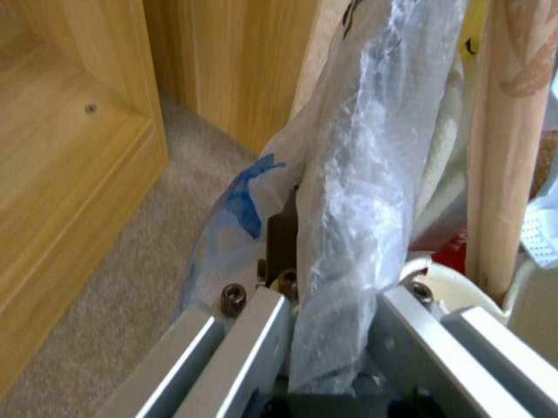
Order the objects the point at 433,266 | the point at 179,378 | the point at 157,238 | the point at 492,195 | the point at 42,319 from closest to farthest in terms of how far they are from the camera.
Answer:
the point at 179,378, the point at 492,195, the point at 433,266, the point at 42,319, the point at 157,238

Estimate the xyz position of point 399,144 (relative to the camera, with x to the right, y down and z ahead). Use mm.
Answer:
(41, -17, 96)

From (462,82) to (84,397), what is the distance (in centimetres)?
41.6

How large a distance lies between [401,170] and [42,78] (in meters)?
0.456

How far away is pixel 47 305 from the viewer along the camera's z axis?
317 millimetres

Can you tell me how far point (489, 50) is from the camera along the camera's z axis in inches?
3.72

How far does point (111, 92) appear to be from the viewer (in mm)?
376

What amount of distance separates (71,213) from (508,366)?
37.2 cm

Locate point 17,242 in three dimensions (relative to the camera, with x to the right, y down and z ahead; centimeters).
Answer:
(-26.7, 2.4, 28.7)

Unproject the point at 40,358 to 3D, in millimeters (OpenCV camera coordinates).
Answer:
(-278, 129, 328)

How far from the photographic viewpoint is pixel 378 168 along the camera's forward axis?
0.305ft

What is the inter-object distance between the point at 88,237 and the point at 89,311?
0.244ft

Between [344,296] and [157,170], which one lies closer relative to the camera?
[344,296]

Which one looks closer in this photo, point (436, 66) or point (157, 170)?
point (436, 66)

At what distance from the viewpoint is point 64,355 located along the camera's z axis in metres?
0.334

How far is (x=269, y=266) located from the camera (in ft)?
0.382

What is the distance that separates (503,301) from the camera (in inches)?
5.17

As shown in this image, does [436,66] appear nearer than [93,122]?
Yes

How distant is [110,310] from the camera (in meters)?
0.360

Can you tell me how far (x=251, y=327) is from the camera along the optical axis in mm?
83

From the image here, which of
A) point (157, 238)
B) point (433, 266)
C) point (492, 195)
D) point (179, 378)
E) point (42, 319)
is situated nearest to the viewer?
point (179, 378)

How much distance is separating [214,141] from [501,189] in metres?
0.433

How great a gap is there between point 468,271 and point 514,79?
0.243 ft
